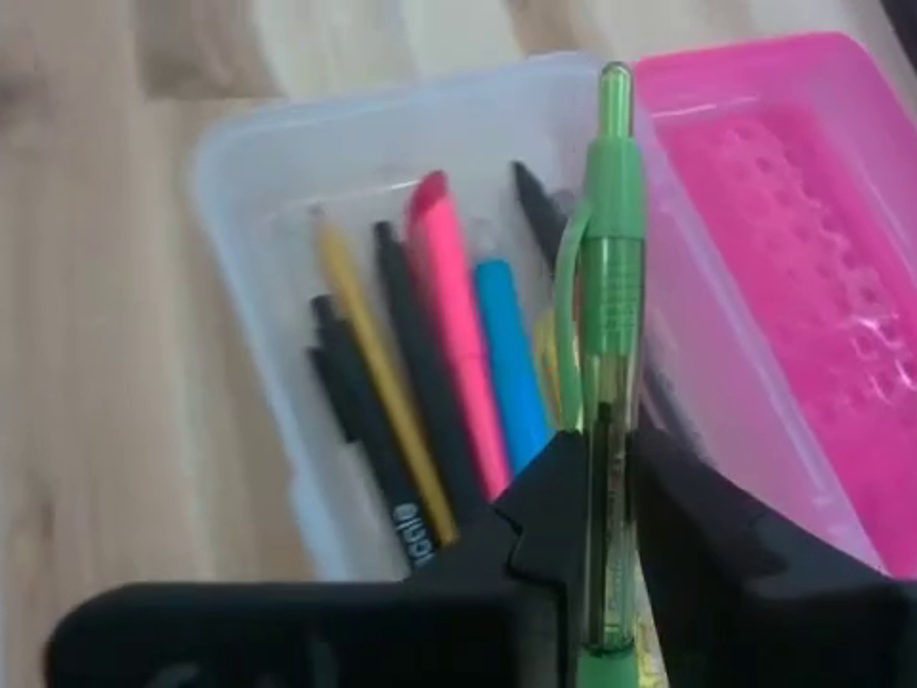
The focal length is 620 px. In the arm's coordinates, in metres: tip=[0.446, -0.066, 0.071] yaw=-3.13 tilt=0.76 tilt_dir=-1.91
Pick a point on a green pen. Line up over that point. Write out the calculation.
Green pen: pixel (606, 270)
Going straight down, the gripper lands at: (494, 502)
Error right in the picture ≈ -0.007 m, after correcting for the viewing angle (in raw pixels, the point is right of the landing spot)
Error up in the picture ≈ 0.027 m
Picture right, in the arm's axes = (cos(yaw), sin(yaw)) = (cos(-3.13), sin(-3.13)) = (-1.000, -0.012)
Picture up, in the arm's axes = (-sin(yaw), cos(yaw)) = (0.012, -1.000)
Move = error right × picture right + error up × picture up = -0.007 × (-1.000, -0.012) + 0.027 × (0.012, -1.000) = (0.007, -0.027) m
Goal = tip + move = (0.446, -0.066) + (0.007, -0.027) = (0.453, -0.093) m
Length of the move = √(0.007² + (-0.027)²) = 0.028 m
Already lined up (within 0.02 m)? 0.028 ≥ 0.02, so no
